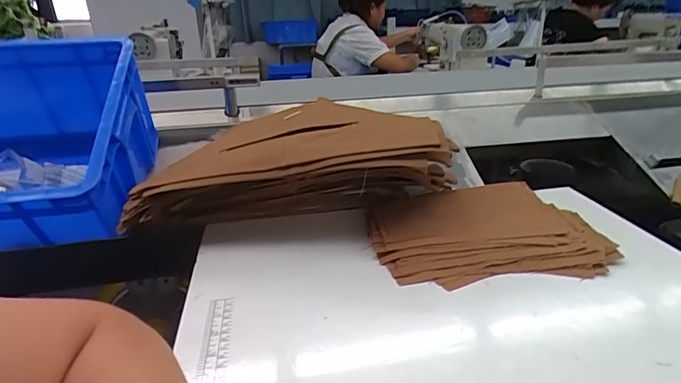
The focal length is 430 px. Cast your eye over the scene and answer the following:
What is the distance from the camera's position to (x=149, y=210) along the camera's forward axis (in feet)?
1.636

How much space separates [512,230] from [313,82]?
0.825 meters

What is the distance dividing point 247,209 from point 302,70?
2073mm

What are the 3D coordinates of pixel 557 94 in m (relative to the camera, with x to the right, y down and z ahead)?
(0.519, -0.233, 1.026)

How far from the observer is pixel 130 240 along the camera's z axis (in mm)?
568

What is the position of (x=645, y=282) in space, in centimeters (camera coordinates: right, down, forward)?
(30.2, 9.0, 42.5)

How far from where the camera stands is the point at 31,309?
10.26 inches

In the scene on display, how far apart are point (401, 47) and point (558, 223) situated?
7.555ft

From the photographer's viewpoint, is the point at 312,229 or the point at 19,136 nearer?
the point at 312,229

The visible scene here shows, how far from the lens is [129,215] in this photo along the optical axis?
49.2cm

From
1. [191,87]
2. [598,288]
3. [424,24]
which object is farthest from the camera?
[424,24]

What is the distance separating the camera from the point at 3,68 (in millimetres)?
686

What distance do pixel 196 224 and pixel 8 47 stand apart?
44.1 cm

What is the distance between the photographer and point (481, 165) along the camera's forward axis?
0.914 m

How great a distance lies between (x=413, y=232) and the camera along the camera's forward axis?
1.627ft

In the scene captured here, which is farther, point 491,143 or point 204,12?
point 204,12

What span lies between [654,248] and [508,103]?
23.28 inches

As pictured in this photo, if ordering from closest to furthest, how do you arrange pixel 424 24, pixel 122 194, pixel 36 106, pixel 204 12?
1. pixel 122 194
2. pixel 36 106
3. pixel 204 12
4. pixel 424 24

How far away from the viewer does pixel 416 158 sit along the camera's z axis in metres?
0.472

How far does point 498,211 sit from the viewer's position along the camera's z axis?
521mm

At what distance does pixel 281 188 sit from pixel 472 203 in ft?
0.776

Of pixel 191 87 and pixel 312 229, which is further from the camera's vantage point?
pixel 191 87

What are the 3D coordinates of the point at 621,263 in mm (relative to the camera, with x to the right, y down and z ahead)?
(300, 77, 458)
